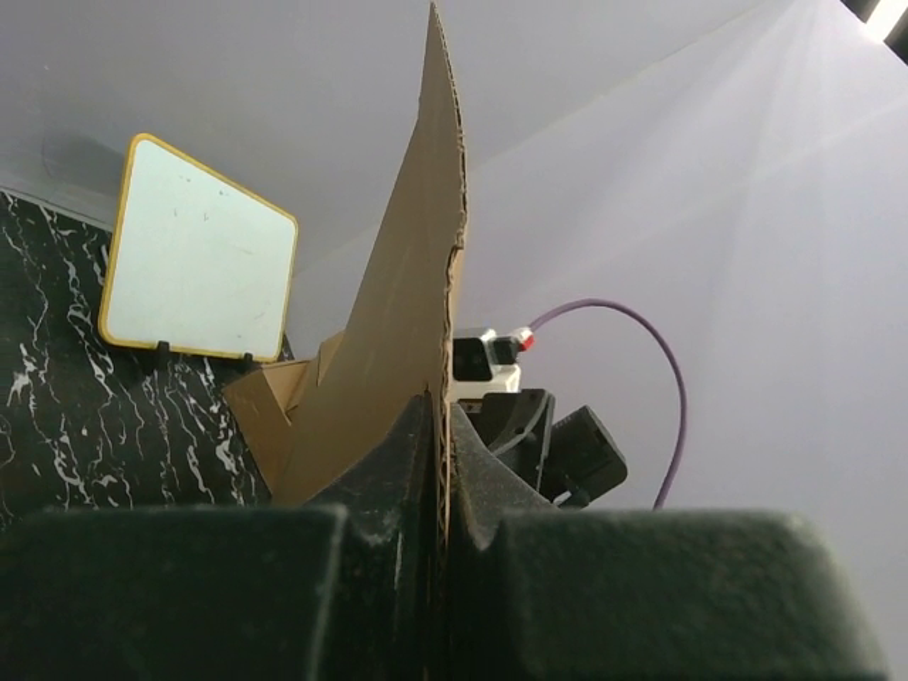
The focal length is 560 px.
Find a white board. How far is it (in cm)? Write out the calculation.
Position in the image: (200, 268)
Edges: (187, 352), (214, 171)
Size in pixels = √((214 - 187)² + (352 - 171)²) = 183 px
Actual size ≈ 21.0 cm
Depth = focal length × actual size / size in pixels = 560 × 21.0 / 183 = 64.3 cm
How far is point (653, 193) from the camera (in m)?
0.802
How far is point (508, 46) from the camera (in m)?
0.700
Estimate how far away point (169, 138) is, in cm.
61.7
